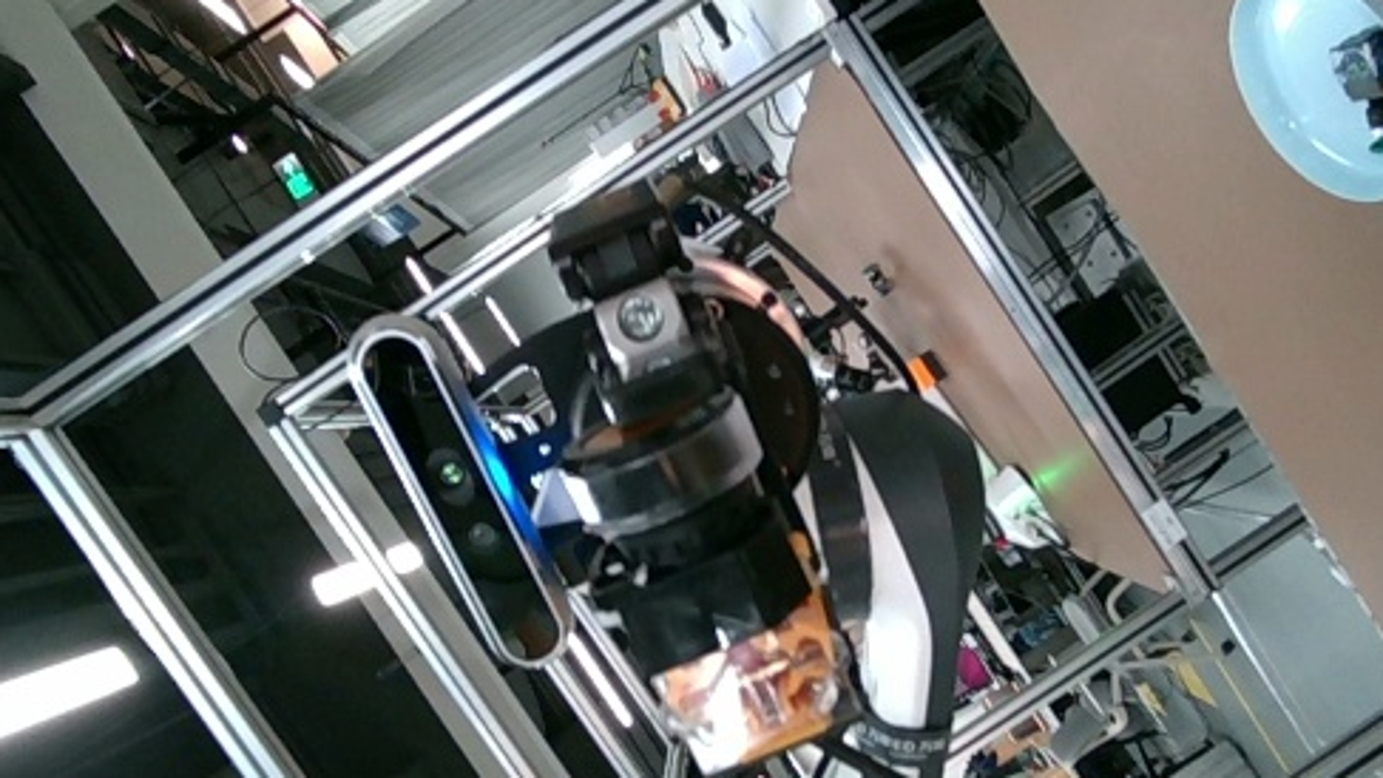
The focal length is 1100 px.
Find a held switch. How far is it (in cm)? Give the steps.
Position in the image: (762, 697)
Endpoints: (736, 644), (792, 746)
Apparent size = sqrt((792 - 736)**2 + (746 - 644)**2) = 116 px
Actual size ~ 2.4 cm
Depth = focal length * actual size / apparent size = 1100 * 2.4 / 116 = 22.8 cm
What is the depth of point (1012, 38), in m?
1.25
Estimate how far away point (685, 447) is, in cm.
22.6
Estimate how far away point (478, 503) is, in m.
0.34
